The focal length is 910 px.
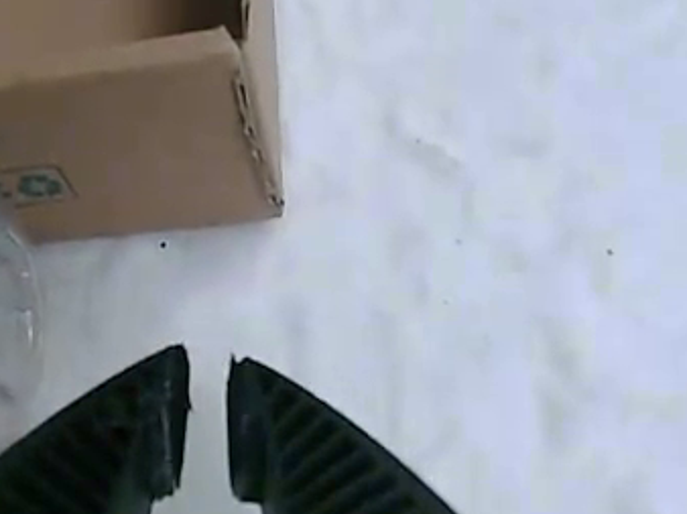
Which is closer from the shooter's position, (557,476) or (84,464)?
(84,464)

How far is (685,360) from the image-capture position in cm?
16.4

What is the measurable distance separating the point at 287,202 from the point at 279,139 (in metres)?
0.014

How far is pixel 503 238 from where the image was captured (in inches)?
7.00

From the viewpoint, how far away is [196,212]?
17.3cm

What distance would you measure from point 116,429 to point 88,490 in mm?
13

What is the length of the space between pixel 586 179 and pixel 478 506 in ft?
0.220

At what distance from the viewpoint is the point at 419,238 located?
17.9cm

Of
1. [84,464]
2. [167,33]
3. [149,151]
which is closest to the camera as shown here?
[84,464]

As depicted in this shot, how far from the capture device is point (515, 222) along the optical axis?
0.179 m

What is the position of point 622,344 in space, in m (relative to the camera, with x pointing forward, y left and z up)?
(0.167, -0.049, -0.016)

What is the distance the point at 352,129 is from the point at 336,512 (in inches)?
4.04

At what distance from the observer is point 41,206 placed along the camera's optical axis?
0.166 metres

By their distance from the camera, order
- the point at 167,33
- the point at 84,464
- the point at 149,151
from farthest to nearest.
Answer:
the point at 167,33 → the point at 149,151 → the point at 84,464

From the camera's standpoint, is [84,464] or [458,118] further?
[458,118]

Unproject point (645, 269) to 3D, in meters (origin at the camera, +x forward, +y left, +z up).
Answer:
(0.173, -0.054, -0.002)

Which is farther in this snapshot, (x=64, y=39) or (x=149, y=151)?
(x=64, y=39)

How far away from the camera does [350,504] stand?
0.353 feet

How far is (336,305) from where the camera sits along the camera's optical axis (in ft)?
0.570

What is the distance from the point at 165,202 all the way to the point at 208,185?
0.011 m

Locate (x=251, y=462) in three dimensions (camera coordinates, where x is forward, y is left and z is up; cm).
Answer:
(12.2, 1.2, -2.8)

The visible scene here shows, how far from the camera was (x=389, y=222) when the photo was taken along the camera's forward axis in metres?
0.181

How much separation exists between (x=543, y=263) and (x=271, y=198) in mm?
52
